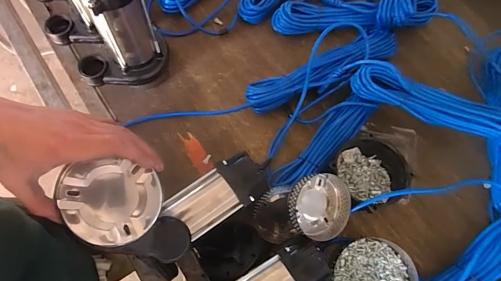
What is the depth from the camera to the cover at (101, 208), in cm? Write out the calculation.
Edges: (53, 197), (163, 197)
Actual size across the line of sight: about 12.0 cm
Apparent size = 163 - 53 = 110 px
Focal length: about 310 px
Depth = focal length * actual size / apparent size = 310 * 12.0 / 110 = 33.8 cm
